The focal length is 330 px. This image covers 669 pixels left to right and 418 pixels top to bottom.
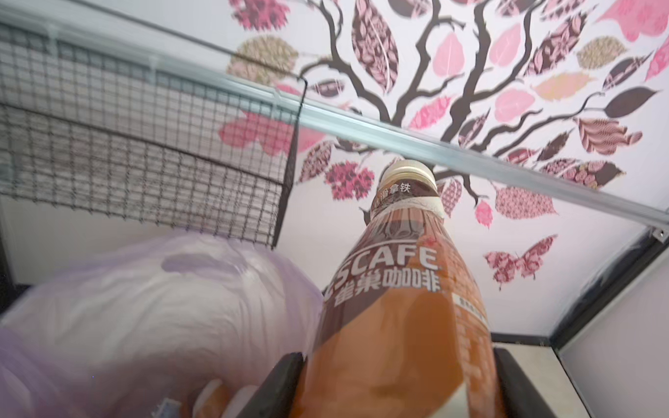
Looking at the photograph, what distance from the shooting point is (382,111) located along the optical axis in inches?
19.05

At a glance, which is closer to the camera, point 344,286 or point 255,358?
point 344,286

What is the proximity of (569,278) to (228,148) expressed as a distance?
83.9cm

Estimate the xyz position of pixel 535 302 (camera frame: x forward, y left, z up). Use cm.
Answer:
(81.2, -53.6, -23.2)

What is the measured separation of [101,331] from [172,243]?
111 millimetres

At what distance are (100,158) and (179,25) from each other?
22.0cm

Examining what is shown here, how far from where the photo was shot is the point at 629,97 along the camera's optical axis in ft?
1.526

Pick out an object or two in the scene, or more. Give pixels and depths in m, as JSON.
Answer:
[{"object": "brown-wrapped coffee bottle", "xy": [403, 313], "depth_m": 0.080}, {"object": "lilac bag", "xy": [117, 313], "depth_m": 0.403}]

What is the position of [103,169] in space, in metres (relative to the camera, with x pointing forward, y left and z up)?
(0.527, 0.318, 0.056)

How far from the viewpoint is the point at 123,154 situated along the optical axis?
512mm

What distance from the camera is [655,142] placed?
0.518 meters

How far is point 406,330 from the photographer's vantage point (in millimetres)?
77

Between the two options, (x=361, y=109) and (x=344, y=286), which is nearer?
(x=344, y=286)

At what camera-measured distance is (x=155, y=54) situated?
410mm

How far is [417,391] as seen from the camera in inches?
2.65

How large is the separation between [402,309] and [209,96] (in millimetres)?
414

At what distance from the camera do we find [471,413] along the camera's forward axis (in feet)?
0.214

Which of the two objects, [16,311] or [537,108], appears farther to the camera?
[537,108]
